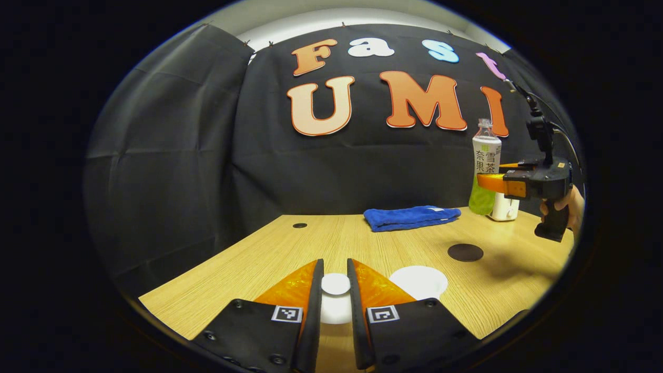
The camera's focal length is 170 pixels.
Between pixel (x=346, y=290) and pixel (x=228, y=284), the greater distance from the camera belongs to pixel (x=228, y=284).
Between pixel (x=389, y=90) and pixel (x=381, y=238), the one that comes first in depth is pixel (x=381, y=238).
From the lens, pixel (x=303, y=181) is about 75.4 centimetres away.
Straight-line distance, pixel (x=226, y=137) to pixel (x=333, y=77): 59.0 centimetres.
